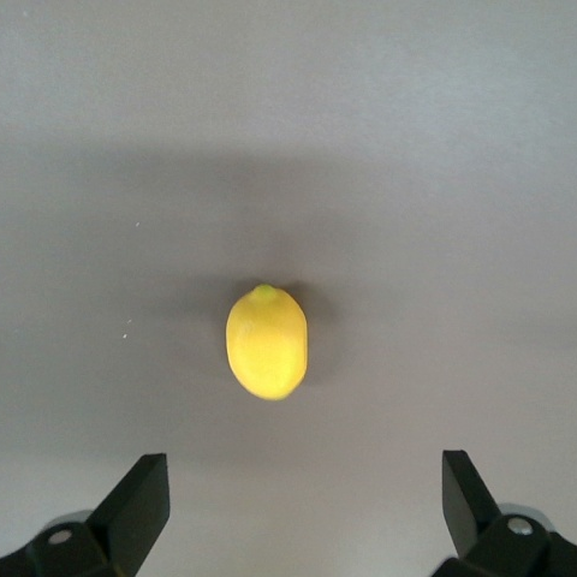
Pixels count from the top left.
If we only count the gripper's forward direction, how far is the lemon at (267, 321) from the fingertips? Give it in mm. 168 millimetres
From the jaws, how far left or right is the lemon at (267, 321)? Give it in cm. left 3.6 centimetres
